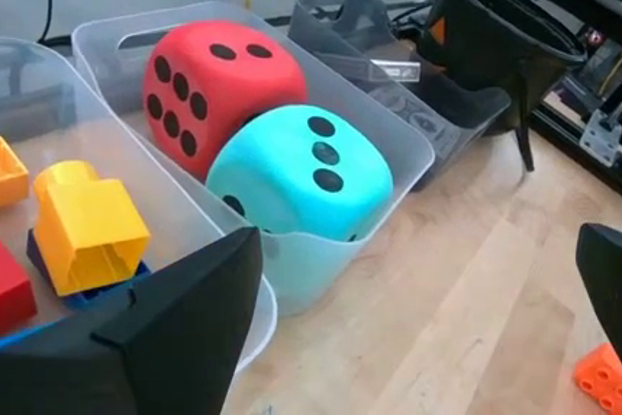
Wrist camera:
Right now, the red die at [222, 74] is 20 cm from the gripper tips.
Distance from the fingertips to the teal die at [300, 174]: 14 cm.
